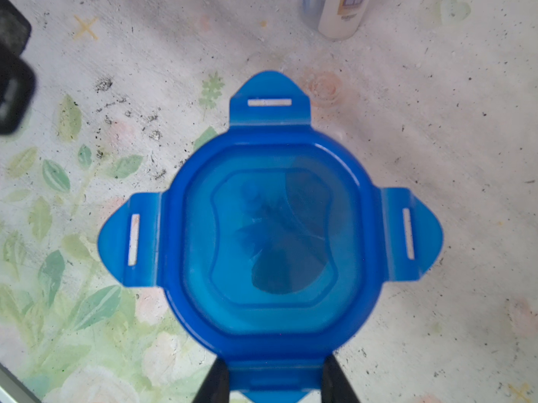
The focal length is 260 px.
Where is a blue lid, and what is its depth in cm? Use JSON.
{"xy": [271, 242], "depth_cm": 10.0}
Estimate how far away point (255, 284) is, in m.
0.097
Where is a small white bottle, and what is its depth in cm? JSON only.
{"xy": [334, 0], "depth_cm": 22.9}
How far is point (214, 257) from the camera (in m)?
0.098
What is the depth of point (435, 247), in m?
0.098
